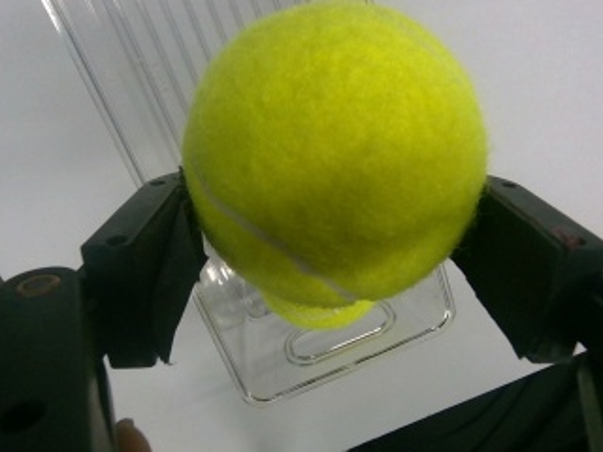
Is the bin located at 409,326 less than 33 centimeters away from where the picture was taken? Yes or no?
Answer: Yes
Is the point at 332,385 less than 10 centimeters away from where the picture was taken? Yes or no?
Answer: No
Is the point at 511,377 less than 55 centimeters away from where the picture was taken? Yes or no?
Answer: Yes
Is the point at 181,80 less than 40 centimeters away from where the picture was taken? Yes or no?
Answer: Yes
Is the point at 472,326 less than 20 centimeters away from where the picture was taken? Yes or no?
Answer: No
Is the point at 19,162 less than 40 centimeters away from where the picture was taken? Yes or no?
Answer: Yes
